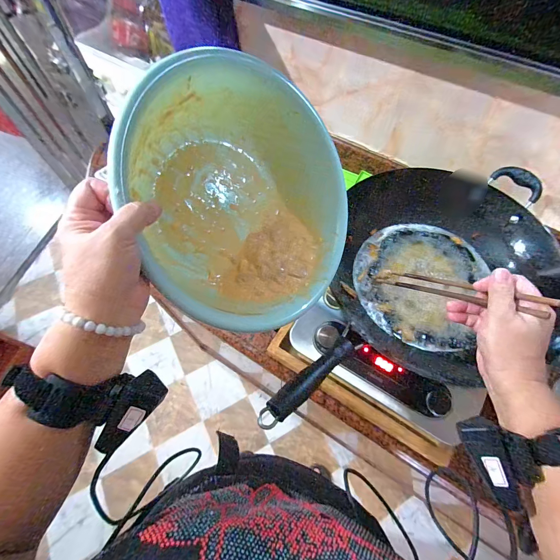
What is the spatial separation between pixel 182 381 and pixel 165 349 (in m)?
0.19

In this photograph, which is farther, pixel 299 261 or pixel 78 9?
pixel 78 9

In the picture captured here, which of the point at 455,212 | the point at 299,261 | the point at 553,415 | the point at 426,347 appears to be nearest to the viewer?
the point at 553,415

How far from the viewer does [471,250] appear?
62.7 centimetres

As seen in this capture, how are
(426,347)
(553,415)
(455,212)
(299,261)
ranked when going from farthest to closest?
(455,212), (426,347), (299,261), (553,415)

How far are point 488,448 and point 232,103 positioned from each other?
462 millimetres

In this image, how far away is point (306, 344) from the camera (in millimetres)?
554

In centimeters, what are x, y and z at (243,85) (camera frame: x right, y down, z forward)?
(-4.3, -23.2, 35.7)

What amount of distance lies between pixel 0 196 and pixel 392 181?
2.55 meters

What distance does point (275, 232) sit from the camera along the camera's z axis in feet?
1.50

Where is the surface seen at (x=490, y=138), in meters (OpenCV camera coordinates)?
(0.457, -0.308, 0.648)

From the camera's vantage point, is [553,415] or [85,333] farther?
[553,415]

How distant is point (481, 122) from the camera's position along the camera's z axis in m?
0.63

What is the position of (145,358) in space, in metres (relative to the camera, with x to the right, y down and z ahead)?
(-0.647, 0.374, 1.430)

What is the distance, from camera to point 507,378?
0.29 metres

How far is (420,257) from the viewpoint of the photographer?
2.002ft

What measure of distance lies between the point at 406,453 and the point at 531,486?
1.106ft

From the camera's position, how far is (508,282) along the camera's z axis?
320 mm

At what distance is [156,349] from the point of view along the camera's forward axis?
146.1 centimetres

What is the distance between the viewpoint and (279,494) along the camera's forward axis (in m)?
0.29

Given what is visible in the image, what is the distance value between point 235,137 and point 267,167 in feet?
0.21

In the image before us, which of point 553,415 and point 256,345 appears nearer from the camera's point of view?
point 553,415

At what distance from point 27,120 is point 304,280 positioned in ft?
5.54
